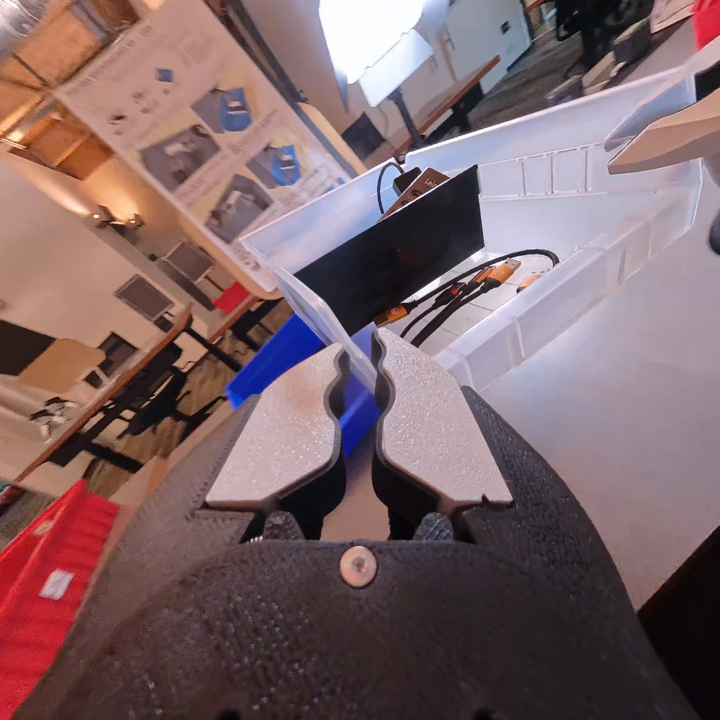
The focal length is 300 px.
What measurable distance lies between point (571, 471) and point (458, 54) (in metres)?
6.404

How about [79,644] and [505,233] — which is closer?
[79,644]

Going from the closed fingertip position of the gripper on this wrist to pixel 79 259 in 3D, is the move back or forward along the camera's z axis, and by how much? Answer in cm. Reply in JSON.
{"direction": "forward", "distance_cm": 357.9}

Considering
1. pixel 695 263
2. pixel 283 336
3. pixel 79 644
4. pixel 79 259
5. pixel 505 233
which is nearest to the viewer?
pixel 79 644

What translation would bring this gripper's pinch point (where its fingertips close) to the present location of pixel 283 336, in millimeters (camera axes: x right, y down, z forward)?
(-151, -38, 454)

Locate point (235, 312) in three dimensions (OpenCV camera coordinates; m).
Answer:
(-0.719, -0.272, 1.743)

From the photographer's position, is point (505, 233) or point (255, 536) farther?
point (505, 233)

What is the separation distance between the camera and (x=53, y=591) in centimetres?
50.2

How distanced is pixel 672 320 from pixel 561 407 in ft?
0.400

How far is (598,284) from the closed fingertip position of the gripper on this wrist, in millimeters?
125

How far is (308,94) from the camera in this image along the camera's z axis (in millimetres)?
3980

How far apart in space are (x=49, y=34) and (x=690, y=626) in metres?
5.400

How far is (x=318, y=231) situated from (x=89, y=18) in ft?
16.062

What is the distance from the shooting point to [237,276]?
1.816 ft

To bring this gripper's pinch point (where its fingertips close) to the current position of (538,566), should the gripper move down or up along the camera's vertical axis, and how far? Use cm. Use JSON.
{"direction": "down", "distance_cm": 4.6}

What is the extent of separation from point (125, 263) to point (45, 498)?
3.779 meters

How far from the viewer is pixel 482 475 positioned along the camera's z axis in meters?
0.069

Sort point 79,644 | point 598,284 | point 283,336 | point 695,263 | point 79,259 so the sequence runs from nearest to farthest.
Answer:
point 79,644
point 598,284
point 695,263
point 283,336
point 79,259

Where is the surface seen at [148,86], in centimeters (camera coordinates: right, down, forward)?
(-35.0, -45.3, 50.0)

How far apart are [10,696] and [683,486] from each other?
2.588 ft

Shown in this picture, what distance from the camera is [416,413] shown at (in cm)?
8.6

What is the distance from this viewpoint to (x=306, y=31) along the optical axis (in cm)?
369.7

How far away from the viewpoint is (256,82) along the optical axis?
53.9 cm

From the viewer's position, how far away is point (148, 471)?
0.743 meters

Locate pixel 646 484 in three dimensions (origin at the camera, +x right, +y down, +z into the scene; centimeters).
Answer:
(20.1, 8.7, 21.2)

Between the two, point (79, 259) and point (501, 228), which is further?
point (79, 259)

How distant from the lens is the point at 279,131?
55.8cm
